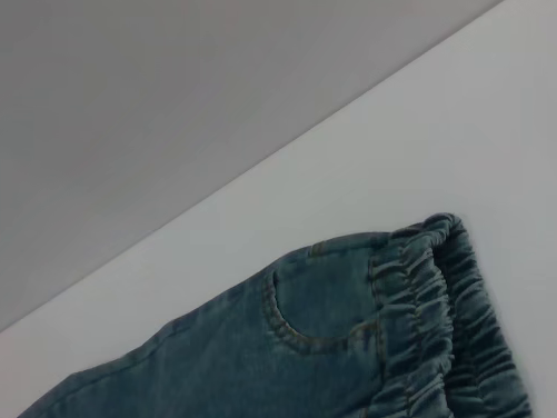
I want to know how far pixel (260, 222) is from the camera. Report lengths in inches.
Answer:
Roughly 18.6 inches
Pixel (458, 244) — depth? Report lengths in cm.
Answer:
Roughly 34.1 centimetres
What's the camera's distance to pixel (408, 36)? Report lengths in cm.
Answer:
Roughly 42.5 centimetres
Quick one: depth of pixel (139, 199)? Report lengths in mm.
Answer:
Roughly 530 millimetres
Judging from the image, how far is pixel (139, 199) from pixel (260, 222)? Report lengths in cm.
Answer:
Roughly 11.3 centimetres
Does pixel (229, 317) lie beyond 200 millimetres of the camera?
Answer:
Yes
